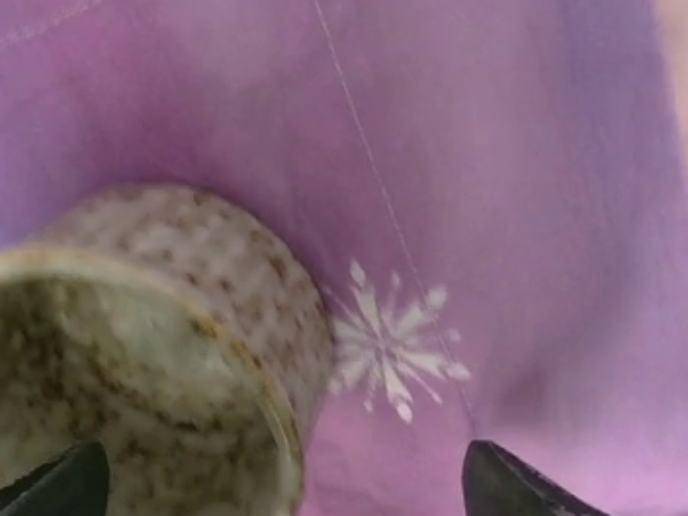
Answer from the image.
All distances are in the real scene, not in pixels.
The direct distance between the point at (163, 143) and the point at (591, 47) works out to 7.3 centimeters.
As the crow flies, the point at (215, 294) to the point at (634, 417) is 8.3 centimeters.
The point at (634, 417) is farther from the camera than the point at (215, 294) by 2.7 centimeters.
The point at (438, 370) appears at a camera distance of 14.9 centimeters.
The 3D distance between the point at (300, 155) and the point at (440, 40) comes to 3.0 centimeters.
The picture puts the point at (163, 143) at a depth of 14.0 centimeters.
